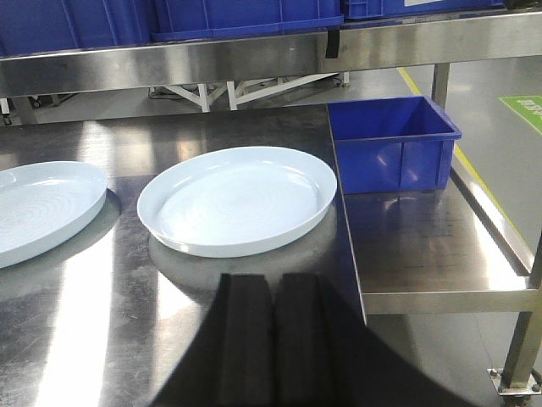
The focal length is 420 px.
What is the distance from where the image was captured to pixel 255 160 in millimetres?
465

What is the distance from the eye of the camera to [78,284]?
319mm

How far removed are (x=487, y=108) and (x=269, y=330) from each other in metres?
2.73

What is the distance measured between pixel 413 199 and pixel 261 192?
2.684ft

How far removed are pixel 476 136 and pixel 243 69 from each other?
1.90m

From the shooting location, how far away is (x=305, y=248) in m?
0.33

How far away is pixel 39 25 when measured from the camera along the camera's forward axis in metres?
0.68

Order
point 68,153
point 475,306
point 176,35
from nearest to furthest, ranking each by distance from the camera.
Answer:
1. point 68,153
2. point 176,35
3. point 475,306

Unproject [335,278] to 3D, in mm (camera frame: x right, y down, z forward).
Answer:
(46, 63, 298)

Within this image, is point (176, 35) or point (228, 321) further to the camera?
point (176, 35)

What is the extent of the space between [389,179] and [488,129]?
136.1cm

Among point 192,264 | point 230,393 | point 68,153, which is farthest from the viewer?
point 68,153

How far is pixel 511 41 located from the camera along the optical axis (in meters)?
0.56

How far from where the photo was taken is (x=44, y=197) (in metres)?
0.45

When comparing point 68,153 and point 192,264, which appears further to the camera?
point 68,153

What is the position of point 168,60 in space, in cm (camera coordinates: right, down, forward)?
(-14.9, -18.7, 61.3)

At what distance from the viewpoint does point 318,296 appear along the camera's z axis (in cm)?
10.3

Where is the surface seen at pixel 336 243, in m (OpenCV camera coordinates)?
(0.052, 0.043, 0.332)

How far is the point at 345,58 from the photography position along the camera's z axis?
590 mm

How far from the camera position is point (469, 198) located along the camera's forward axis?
1.11 metres

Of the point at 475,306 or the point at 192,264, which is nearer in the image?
the point at 192,264

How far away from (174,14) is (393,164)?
68.0 centimetres

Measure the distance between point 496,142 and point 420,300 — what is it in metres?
1.57
